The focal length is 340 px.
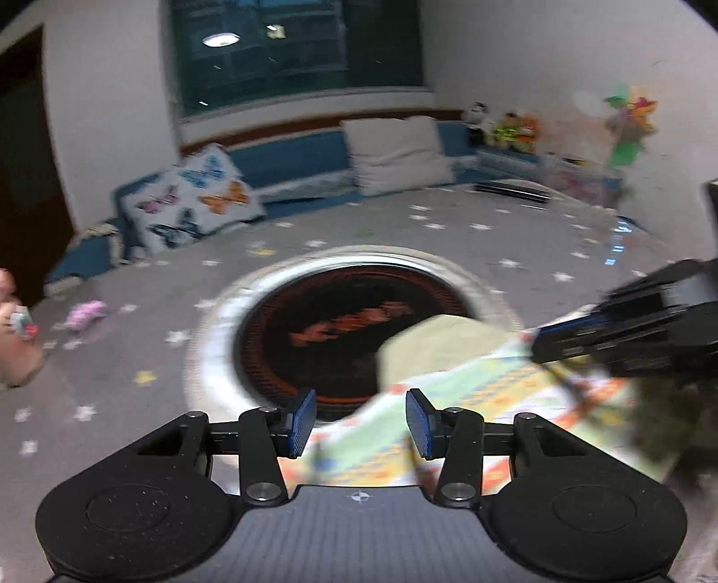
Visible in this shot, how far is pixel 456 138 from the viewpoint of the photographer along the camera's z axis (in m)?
1.936

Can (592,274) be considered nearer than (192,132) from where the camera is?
Yes

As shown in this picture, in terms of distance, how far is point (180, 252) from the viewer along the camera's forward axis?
503mm

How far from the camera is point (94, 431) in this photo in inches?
8.26

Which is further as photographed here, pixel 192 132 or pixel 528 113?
pixel 192 132

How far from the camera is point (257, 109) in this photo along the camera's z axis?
1.995m

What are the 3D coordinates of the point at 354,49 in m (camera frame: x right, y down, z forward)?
(-0.071, -2.184, 2.115)

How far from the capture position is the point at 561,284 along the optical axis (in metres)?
0.334

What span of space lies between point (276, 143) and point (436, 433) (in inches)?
73.53

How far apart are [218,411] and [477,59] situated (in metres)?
2.639

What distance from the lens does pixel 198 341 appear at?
0.306 m

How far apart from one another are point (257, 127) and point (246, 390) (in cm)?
216.0

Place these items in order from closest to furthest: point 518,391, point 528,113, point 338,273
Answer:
point 518,391, point 338,273, point 528,113

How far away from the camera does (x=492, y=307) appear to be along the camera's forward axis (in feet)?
1.040

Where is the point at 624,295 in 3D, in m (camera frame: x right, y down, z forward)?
(0.177, -0.013, 0.176)

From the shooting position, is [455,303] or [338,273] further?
[338,273]

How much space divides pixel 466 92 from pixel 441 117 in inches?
11.51

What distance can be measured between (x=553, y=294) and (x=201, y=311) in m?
0.391

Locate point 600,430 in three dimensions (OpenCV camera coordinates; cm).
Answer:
(15.0, 7.3, 16.3)

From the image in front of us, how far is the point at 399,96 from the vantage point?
232.6 centimetres

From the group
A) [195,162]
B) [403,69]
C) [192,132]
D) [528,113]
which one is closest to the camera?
[195,162]

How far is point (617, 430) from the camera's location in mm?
160

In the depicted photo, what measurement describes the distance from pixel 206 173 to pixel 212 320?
1418 mm
